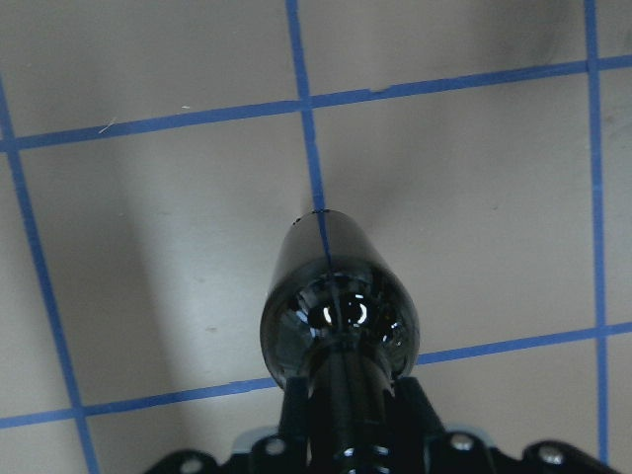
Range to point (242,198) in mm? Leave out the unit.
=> 385
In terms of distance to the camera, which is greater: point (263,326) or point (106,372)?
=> point (106,372)
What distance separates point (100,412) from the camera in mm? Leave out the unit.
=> 411
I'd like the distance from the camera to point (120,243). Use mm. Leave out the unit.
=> 386
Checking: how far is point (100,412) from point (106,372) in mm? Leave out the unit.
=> 39
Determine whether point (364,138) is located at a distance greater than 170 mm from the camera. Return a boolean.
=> True
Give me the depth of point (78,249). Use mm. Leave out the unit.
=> 384
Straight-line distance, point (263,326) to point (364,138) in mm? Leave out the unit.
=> 223
